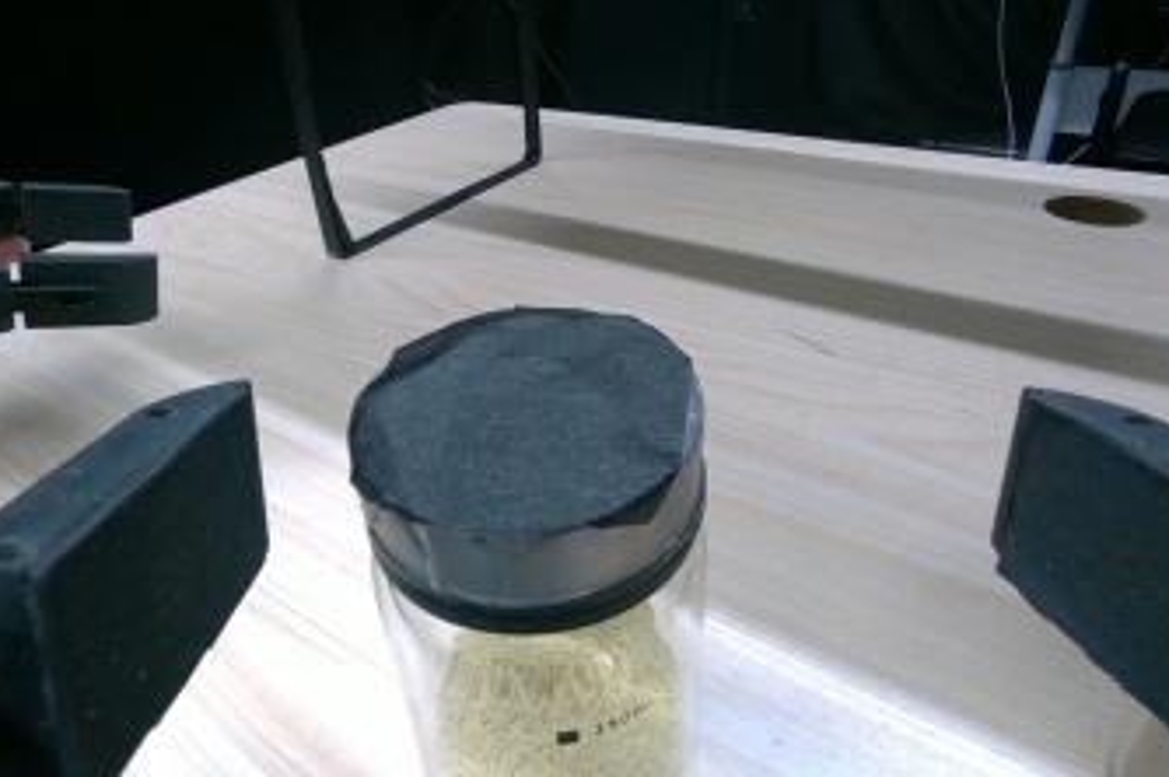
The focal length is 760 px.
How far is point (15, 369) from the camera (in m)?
0.35
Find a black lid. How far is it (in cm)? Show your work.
Pixel: (526, 474)
Edge pixels: (355, 469), (701, 469)
Apparent size = 701 − 355 = 346 px
True size ≈ 4.9 cm
Distance from the camera = focal length × true size ÷ apparent size = 760 × 4.9 ÷ 346 = 10.8 cm
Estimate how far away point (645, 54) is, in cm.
176.1
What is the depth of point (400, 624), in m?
0.12
